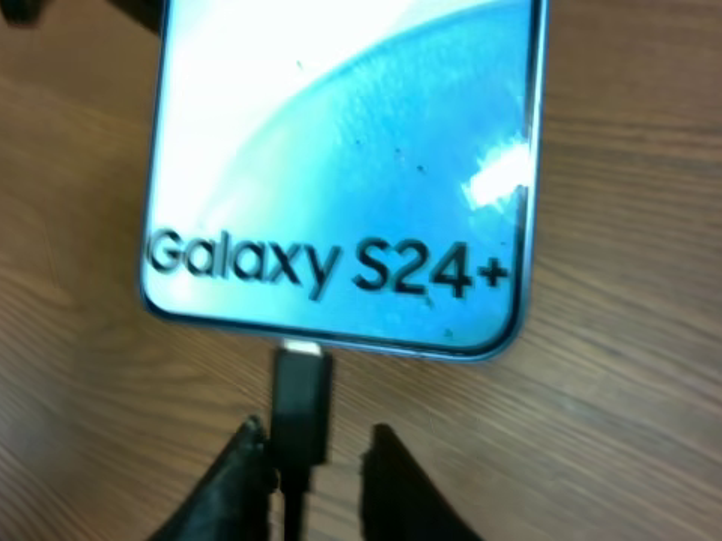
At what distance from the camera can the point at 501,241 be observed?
0.262ft

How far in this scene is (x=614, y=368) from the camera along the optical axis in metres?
0.280

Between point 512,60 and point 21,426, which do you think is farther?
point 21,426

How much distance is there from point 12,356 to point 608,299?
0.438 metres

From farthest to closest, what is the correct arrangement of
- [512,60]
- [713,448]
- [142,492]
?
[142,492] → [713,448] → [512,60]

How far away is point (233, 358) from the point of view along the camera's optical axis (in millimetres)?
333

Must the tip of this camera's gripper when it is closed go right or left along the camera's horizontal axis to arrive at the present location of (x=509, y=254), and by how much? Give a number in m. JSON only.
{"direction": "right", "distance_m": 0.030}

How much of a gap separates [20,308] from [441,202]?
0.435 meters

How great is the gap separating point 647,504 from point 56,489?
14.51 inches

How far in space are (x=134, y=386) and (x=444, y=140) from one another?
1.090 feet

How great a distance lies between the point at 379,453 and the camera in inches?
3.22

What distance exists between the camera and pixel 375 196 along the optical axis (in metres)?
0.086

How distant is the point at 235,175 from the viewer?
0.093 metres

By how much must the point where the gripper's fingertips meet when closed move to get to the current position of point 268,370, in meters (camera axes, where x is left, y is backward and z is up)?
(0.056, -0.230, -0.033)

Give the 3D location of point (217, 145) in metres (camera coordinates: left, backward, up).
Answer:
(0.029, -0.095, 0.025)

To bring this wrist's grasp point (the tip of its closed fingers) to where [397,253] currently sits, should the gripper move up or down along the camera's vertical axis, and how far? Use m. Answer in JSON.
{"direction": "up", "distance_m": 0.037}

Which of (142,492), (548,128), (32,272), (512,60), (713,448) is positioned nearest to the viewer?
(512,60)

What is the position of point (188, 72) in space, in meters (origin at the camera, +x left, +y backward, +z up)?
(0.036, -0.098, 0.041)

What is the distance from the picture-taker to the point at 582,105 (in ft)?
1.120

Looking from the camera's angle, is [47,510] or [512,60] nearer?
[512,60]

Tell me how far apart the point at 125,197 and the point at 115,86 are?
5.35 inches

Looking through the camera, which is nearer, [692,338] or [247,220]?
[247,220]

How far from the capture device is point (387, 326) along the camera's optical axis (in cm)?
8.3

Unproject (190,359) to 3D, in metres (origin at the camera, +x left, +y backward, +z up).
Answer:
(0.122, -0.340, -0.064)

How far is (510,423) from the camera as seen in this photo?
282 millimetres

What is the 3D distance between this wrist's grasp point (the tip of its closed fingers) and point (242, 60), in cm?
7.8

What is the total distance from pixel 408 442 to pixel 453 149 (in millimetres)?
240
